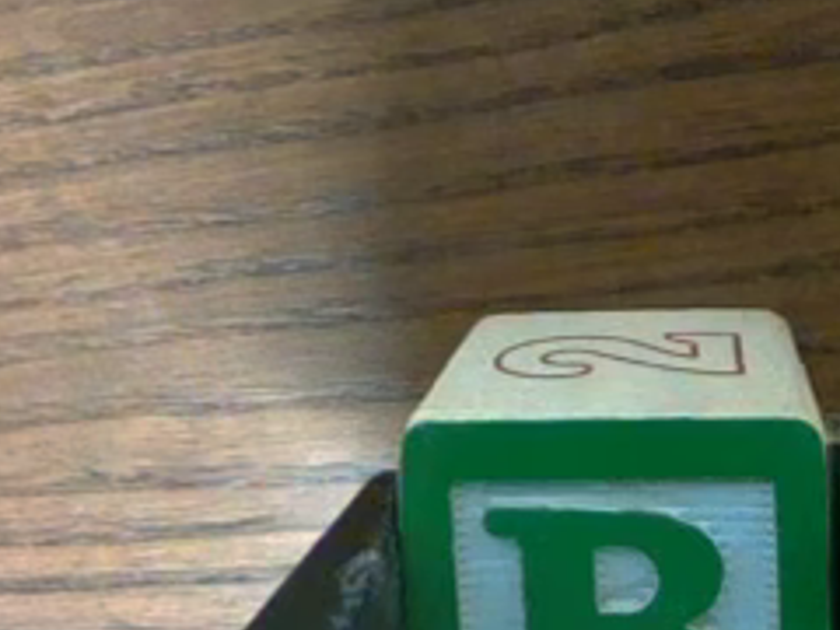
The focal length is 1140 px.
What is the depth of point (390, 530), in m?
0.082
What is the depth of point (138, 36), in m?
0.112
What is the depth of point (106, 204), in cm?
11.4
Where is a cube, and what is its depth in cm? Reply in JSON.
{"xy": [614, 463], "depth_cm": 7.8}
